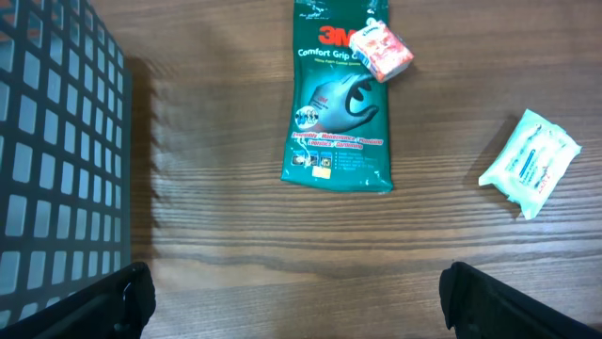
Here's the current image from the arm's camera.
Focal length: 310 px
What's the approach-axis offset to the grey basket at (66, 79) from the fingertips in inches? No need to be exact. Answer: Roughly 8 inches.
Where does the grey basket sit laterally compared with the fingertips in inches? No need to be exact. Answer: Left by 8 inches.
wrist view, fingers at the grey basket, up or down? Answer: Up.
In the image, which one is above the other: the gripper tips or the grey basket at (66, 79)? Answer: The grey basket at (66, 79).
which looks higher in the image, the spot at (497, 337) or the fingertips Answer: The fingertips.
